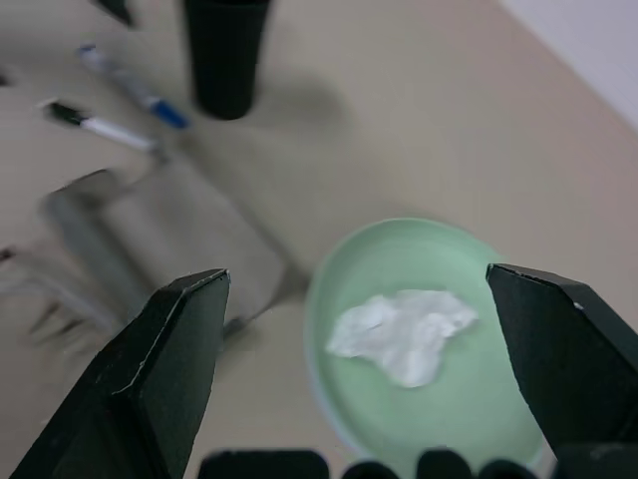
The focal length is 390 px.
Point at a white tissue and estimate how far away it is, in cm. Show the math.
Pixel: (400, 331)
Endpoints: (383, 370), (419, 290)
Apparent span = sqrt((419 - 383)^2 + (370 - 290)^2) = 88 px
Physical span: about 6.6 cm
Distance = focal length * physical span / apparent span = 390 * 6.6 / 88 = 29.2 cm
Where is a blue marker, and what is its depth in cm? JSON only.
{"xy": [92, 57], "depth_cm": 35.1}
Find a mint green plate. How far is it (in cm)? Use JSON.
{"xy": [473, 411], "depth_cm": 26.6}
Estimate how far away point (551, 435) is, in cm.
7.7
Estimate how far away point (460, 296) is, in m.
0.303
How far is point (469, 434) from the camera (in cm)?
25.9
